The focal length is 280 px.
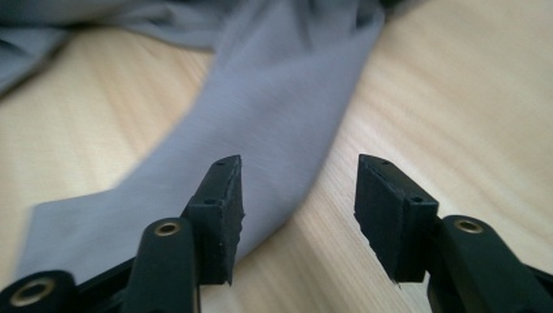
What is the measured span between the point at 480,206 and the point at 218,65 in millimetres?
179

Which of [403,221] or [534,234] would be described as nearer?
[403,221]

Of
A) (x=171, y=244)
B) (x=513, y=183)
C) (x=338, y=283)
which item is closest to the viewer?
(x=171, y=244)

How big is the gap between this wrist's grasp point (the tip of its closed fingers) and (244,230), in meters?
0.05

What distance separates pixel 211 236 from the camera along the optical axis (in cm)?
7.0

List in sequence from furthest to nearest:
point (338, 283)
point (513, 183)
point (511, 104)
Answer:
point (511, 104) > point (513, 183) > point (338, 283)

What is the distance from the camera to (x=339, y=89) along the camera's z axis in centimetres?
18.2

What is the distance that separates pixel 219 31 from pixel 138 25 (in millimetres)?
63

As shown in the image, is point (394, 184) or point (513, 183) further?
point (513, 183)

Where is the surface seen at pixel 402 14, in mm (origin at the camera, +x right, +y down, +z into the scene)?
(98, -110, 217)

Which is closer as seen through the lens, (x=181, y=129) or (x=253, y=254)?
(x=253, y=254)

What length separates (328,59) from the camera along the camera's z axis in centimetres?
19.2

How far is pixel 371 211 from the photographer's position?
0.09 meters

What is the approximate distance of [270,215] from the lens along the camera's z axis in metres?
0.14

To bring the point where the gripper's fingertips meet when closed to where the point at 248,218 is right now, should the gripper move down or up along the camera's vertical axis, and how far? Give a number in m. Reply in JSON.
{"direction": "down", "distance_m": 0.022}

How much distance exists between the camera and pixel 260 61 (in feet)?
0.63

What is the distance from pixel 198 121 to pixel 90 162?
0.07 m

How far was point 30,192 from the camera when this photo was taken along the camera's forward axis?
0.16 m

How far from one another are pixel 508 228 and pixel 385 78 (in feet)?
0.36

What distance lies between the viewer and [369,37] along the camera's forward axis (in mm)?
201

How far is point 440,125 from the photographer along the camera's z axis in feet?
0.57

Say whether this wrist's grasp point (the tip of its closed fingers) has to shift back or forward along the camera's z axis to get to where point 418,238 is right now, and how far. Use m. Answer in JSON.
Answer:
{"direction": "back", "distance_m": 0.041}

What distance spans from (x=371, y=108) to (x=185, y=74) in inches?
4.92

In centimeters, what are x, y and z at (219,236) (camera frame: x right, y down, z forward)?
(-1.4, 2.0, 7.0)

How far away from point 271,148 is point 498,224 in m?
0.13

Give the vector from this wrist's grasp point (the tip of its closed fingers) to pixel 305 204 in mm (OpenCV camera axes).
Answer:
(7, 17, 40)

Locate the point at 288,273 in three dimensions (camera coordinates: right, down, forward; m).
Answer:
(0.007, 0.056, 0.137)
